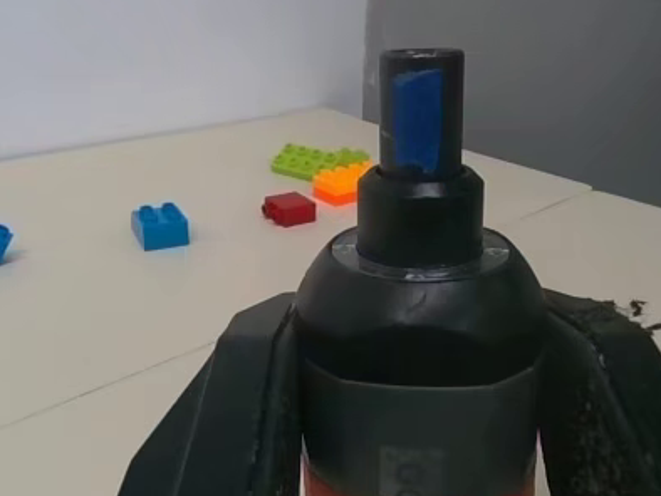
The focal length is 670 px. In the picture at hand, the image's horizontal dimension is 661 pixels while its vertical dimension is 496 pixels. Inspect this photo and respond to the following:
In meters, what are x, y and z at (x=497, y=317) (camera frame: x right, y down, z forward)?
(0.019, 0.008, 0.076)

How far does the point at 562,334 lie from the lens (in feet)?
0.256

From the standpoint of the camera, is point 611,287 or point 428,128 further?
point 611,287

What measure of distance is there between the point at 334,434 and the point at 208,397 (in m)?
0.020

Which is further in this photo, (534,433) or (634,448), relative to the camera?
(534,433)

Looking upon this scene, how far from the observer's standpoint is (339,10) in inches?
34.42

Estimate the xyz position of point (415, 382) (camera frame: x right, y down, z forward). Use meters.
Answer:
(0.010, 0.016, 0.076)

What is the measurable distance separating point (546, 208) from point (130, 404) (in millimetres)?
402

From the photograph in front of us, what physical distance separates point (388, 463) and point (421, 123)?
0.134ft

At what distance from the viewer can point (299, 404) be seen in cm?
8.4

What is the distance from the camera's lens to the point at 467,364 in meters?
0.075

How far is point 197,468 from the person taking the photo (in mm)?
63

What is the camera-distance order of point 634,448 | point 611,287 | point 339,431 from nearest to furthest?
point 634,448 < point 339,431 < point 611,287

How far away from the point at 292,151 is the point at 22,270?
0.298 metres

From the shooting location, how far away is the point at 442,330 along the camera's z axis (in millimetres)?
75

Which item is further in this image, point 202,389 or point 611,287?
point 611,287

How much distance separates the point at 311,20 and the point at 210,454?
83.8cm

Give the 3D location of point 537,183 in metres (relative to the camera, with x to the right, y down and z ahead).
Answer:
(0.200, -0.062, 0.635)

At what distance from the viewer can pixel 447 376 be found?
0.076 m

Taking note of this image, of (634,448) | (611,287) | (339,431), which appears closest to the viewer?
(634,448)

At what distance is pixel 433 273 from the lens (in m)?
0.079

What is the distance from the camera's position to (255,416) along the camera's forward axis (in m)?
0.067
